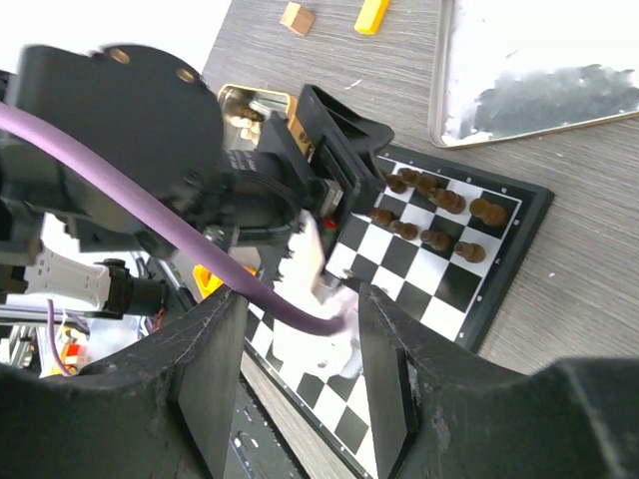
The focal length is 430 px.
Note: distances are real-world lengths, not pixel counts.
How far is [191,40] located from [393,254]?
682 millimetres

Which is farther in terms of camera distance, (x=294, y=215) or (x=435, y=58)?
(x=435, y=58)

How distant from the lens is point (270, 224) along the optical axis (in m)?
0.24

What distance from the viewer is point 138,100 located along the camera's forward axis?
0.14 meters

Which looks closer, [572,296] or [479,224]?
[572,296]

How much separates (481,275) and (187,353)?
0.29 metres

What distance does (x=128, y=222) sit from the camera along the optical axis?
0.548 feet

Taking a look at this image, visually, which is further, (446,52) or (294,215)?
(446,52)

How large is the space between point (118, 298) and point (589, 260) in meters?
0.61

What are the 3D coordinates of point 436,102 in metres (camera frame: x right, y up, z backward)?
(0.111, 0.130, -0.411)

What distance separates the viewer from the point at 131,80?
0.464 ft

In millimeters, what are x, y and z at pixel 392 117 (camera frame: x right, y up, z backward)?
(76, 127, -452)

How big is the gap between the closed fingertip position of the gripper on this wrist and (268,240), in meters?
0.10

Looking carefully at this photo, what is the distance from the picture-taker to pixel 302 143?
0.27m

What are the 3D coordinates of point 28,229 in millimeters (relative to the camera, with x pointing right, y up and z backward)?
(-129, 5, -187)

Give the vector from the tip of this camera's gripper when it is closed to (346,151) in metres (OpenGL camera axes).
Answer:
(0.021, 0.064, -0.080)

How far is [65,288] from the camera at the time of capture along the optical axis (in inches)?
21.12

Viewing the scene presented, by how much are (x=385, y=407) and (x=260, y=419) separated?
0.45 meters

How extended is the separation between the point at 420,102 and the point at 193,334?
0.39 m

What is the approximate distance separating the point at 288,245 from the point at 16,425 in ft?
0.68

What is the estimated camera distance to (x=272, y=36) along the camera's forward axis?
0.66m

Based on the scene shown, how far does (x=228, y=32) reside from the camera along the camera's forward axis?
76.9cm

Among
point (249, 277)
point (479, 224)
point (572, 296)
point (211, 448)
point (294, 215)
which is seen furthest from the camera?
point (479, 224)

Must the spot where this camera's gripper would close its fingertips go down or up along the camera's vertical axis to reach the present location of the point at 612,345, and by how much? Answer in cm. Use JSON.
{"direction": "down", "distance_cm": 5.1}

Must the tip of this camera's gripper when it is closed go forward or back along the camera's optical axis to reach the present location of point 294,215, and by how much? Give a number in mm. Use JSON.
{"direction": "forward", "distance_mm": 83}

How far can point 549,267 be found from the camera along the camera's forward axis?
0.32 meters

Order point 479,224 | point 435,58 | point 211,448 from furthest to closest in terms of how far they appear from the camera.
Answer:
1. point 435,58
2. point 479,224
3. point 211,448
